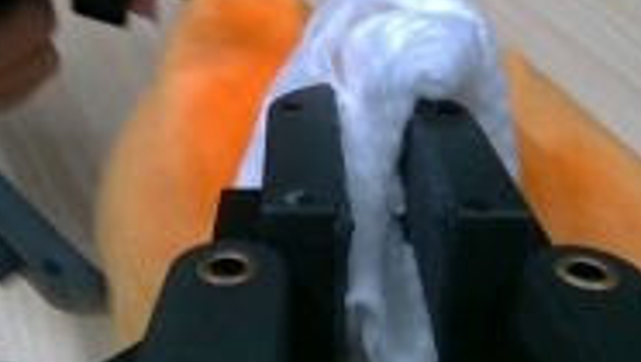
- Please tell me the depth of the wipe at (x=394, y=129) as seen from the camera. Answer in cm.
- From the look of it, the wipe at (x=394, y=129) is 9.5 centimetres from the camera.
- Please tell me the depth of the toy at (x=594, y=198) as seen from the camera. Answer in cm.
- From the look of it, the toy at (x=594, y=198) is 11.8 centimetres from the camera.
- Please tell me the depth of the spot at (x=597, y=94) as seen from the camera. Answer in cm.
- From the look of it, the spot at (x=597, y=94) is 28.9 centimetres from the camera.
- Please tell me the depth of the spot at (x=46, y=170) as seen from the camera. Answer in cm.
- From the look of it, the spot at (x=46, y=170) is 28.7 centimetres from the camera.
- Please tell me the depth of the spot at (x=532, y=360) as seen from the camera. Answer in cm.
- From the look of it, the spot at (x=532, y=360) is 7.0 centimetres from the camera.
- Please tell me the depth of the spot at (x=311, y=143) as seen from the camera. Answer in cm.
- From the look of it, the spot at (x=311, y=143) is 8.5 centimetres from the camera.
